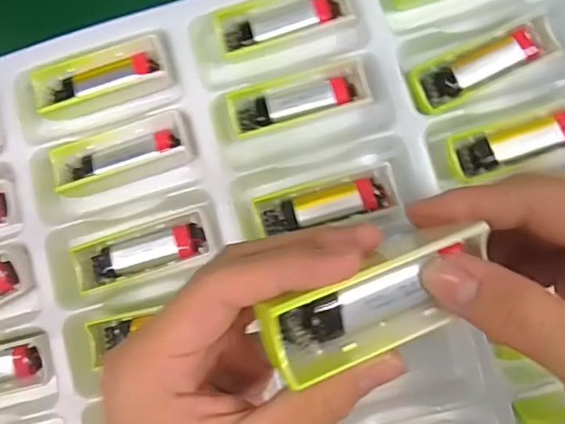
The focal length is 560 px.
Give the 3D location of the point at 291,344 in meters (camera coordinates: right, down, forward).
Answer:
(0.003, 0.043, 0.183)

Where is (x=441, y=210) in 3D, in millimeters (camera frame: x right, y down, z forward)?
(56, -1, 201)

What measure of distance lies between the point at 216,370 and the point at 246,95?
0.556 ft

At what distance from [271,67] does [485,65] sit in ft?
0.403

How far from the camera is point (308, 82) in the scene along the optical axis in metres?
0.323

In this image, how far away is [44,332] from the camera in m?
0.318

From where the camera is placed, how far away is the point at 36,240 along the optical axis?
0.322 metres

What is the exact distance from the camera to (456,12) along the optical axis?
339mm

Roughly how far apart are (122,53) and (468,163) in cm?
21.1

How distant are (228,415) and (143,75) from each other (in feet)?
0.690

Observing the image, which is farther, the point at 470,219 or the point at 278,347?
the point at 470,219

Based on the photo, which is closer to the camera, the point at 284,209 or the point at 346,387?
the point at 346,387

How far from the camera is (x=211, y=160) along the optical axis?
321 mm

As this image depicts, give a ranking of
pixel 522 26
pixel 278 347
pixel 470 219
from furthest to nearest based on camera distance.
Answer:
pixel 522 26
pixel 470 219
pixel 278 347

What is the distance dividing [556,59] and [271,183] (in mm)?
175

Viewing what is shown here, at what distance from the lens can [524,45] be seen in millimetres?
316

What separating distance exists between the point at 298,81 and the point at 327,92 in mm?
18

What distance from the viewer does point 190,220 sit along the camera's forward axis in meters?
0.320

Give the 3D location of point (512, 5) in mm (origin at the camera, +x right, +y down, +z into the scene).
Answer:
(131, -119, 321)

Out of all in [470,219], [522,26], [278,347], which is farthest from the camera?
[522,26]

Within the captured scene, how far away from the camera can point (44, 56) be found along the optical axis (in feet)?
1.070

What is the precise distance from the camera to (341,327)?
0.583 feet

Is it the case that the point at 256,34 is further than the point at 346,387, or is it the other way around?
the point at 256,34
